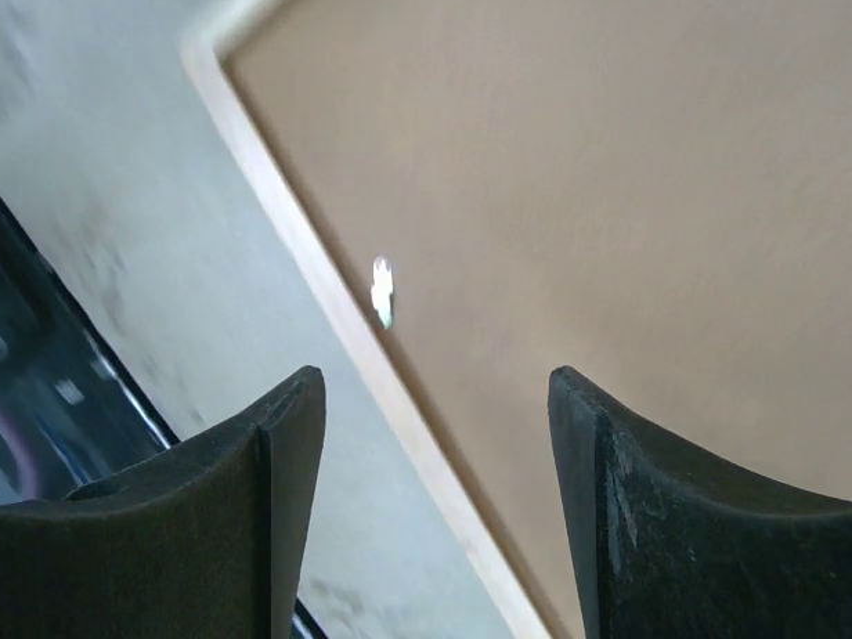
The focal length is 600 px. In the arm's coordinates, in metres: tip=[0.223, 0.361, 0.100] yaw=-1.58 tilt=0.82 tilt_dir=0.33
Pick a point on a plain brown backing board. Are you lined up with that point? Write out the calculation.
Plain brown backing board: pixel (670, 172)
Where the gripper would land if lowered vertically: (513, 330)
Gap right in the picture ≈ 0.052 m
Gap up in the picture ≈ 0.056 m
Picture right, in the arm's axes = (cos(yaw), sin(yaw)) = (cos(-1.58), sin(-1.58)) = (-0.009, -1.000)
Picture up, in the arm's axes = (-sin(yaw), cos(yaw)) = (1.000, -0.009)
Move = gap right × picture right + gap up × picture up = 0.052 × (-0.009, -1.000) + 0.056 × (1.000, -0.009) = (0.056, -0.053) m
Target = tip + move = (0.223, 0.361) + (0.056, -0.053) = (0.279, 0.308) m
Length of the move = √(0.056² + (-0.053)²) = 0.077 m
Lined up (within 0.02 m)? 0.077 ≥ 0.02, so no
